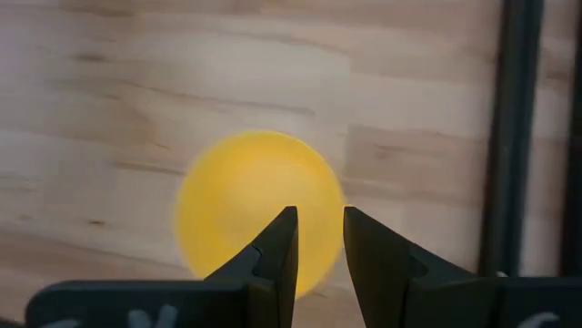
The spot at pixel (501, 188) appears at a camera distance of 217 mm.
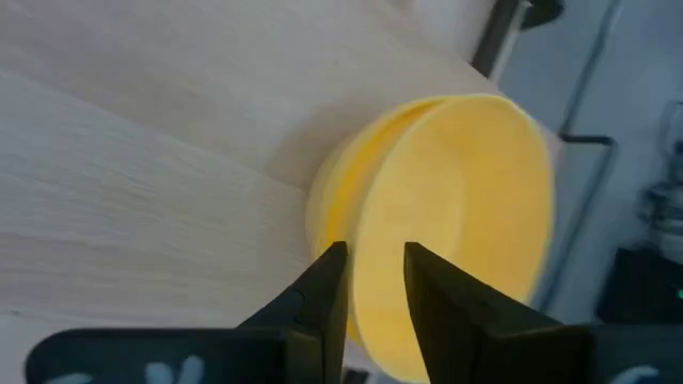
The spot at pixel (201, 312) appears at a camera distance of 166 mm.
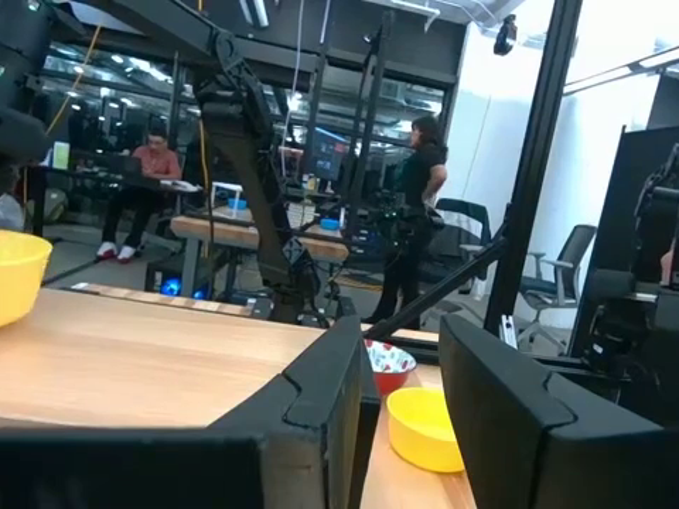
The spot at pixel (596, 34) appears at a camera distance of 3643 mm.
